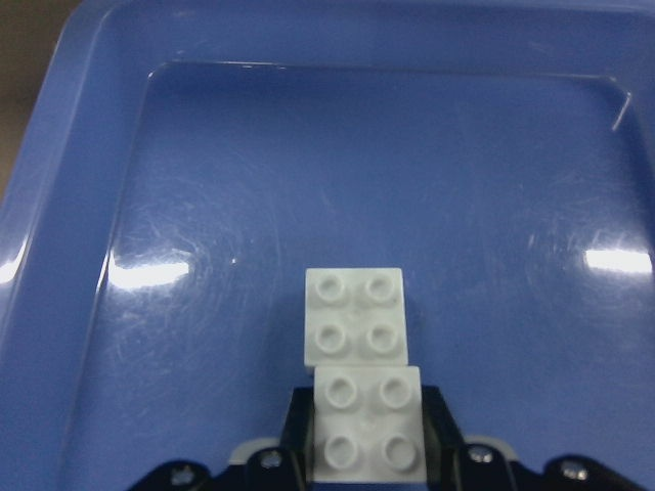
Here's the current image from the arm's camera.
The gripper's remaining advance to be level with the blue tray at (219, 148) is 0.049 m.
Lining the jaws up with the blue tray requires a translation of 0.058 m left and 0.093 m up.
